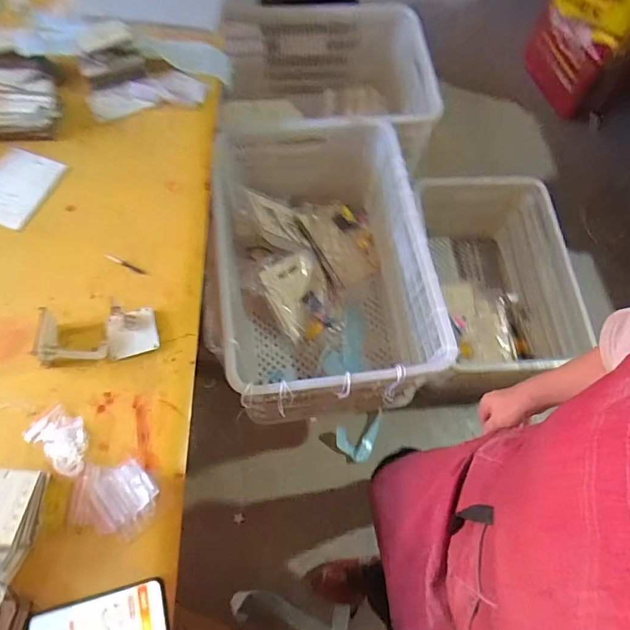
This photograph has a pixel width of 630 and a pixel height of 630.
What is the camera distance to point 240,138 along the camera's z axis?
1.042 meters

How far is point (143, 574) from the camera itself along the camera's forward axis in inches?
22.90

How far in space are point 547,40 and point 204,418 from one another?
5.945 feet

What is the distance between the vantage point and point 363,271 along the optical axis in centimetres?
121.6

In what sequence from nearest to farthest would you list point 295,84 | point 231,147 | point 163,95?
point 163,95 < point 231,147 < point 295,84

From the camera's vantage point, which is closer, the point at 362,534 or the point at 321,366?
the point at 321,366

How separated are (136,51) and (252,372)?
2.400 ft

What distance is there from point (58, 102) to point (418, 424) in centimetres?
121.1

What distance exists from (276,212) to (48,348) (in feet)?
2.085

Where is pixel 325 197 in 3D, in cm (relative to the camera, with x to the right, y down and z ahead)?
(3.1, -32.4, 124.0)

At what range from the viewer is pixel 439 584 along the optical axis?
594 millimetres

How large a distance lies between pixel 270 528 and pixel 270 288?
686 millimetres

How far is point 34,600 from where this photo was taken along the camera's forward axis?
0.564m

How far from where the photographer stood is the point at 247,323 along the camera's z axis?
3.811ft

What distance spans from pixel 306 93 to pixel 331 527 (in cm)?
132.8

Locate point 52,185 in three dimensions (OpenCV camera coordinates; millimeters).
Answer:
(-483, -239, 829)

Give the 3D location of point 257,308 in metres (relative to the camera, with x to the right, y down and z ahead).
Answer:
(-0.147, -0.015, 1.154)

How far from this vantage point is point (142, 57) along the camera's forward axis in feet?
2.949

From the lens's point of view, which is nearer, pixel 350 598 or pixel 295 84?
pixel 350 598

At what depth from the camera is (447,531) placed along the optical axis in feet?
1.974

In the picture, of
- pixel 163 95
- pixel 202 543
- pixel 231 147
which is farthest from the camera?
pixel 202 543

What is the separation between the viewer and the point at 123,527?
605 mm

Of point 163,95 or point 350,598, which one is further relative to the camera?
point 350,598
